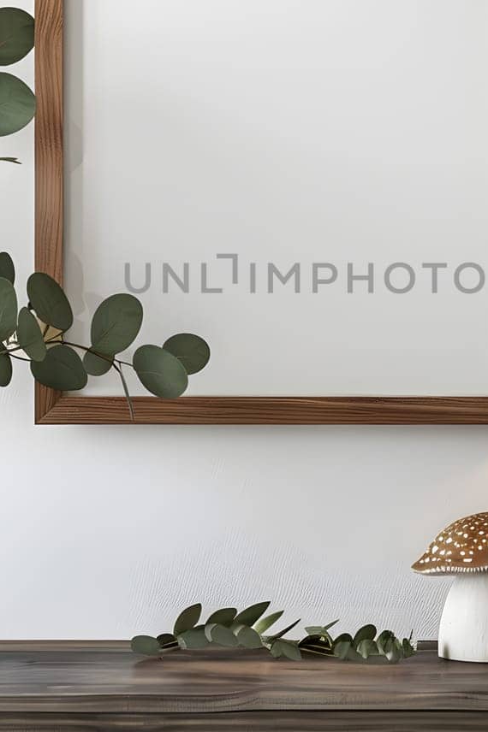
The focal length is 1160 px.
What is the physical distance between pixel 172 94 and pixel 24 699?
786 millimetres

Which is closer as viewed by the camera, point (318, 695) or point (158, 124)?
point (318, 695)

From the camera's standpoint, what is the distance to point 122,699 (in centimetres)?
113

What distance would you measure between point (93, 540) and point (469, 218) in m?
0.65

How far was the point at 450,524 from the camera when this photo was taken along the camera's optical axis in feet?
4.69

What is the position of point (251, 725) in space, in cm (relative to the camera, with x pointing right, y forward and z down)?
(1, 112, 34)

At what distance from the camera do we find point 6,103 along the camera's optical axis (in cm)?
147

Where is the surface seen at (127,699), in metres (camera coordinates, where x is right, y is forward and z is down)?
(-0.11, 1.13, 0.31)

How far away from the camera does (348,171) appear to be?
1508mm

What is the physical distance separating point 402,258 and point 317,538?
385mm

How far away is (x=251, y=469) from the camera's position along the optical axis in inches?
61.0

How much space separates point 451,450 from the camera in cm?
153

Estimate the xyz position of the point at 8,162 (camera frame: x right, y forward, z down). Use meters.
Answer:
(-0.32, 1.57, -0.27)

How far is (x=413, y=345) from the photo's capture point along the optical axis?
4.95 ft

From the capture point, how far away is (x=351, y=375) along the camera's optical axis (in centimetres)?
151

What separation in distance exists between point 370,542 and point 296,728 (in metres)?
0.45

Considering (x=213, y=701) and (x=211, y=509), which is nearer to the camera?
(x=213, y=701)

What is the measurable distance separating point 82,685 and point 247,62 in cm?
80

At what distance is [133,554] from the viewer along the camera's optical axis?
5.13 feet

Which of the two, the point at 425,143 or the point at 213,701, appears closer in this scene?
the point at 213,701

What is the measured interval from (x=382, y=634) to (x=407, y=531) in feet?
0.77
